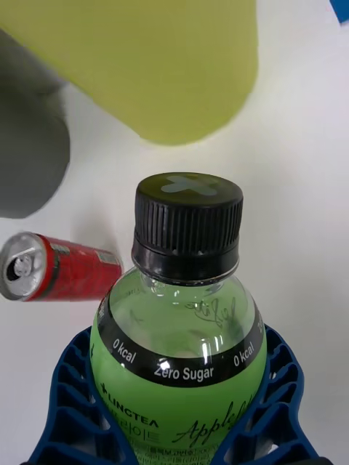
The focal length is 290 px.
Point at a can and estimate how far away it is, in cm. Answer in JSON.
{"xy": [58, 267], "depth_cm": 21.1}
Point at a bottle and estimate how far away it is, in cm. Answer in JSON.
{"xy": [178, 341], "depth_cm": 9.5}
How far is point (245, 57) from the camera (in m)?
0.238
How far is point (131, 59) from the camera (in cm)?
18.0
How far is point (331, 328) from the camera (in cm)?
21.3
